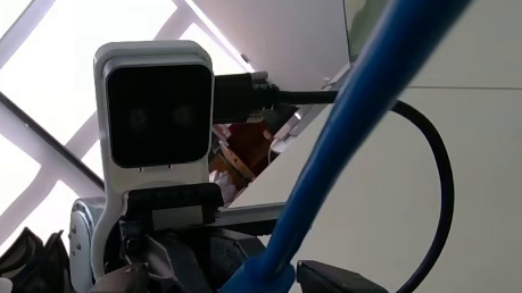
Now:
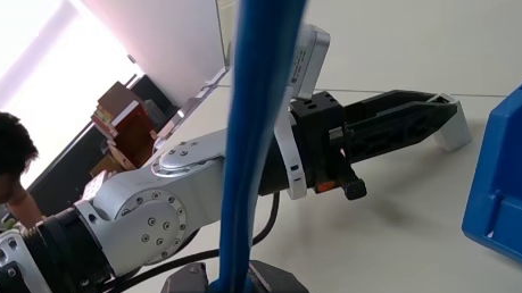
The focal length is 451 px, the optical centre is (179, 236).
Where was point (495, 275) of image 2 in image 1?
out of view
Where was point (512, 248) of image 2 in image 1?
out of view
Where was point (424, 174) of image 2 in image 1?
out of view
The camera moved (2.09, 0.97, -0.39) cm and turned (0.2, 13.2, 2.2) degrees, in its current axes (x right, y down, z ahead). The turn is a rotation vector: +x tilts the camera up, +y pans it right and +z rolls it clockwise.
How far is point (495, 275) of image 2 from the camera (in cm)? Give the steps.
Match in image 1: out of view, so can't triangulate
Depth ≈ 23.5 cm
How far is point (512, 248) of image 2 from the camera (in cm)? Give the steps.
Match in image 1: out of view, so can't triangulate
Depth ≈ 19.0 cm
